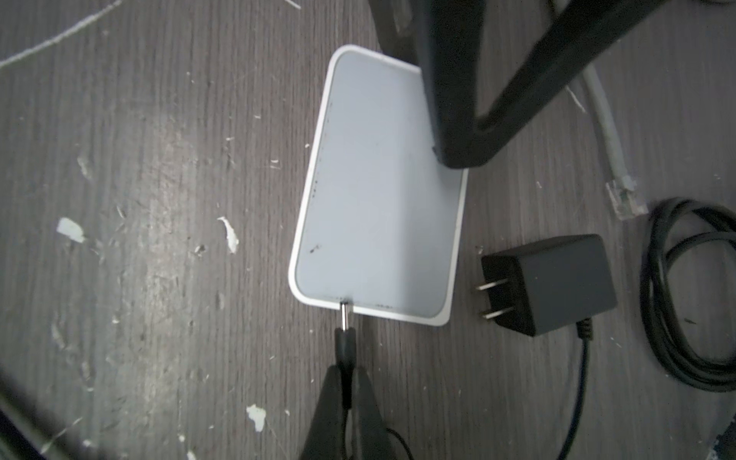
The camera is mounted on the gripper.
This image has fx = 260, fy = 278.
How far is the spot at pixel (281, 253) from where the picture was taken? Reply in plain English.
The range from the camera to the spot at pixel (281, 253) is 12.1 cm.
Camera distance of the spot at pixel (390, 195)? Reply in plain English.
The spot at pixel (390, 195) lies at roughly 12.5 cm from the camera.
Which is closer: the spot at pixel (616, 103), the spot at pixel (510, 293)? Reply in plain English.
Comparing how far the spot at pixel (616, 103) and the spot at pixel (510, 293) are from the camera, the nearer is the spot at pixel (510, 293).
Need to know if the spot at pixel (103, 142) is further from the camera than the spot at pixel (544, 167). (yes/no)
no
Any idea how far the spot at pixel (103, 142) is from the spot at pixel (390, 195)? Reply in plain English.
The distance of the spot at pixel (103, 142) from the spot at pixel (390, 195) is about 12.8 cm.
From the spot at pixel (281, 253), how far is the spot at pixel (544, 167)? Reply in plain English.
The distance separating the spot at pixel (281, 253) and the spot at pixel (544, 167) is roughly 15.7 cm.
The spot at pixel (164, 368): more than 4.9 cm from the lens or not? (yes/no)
yes
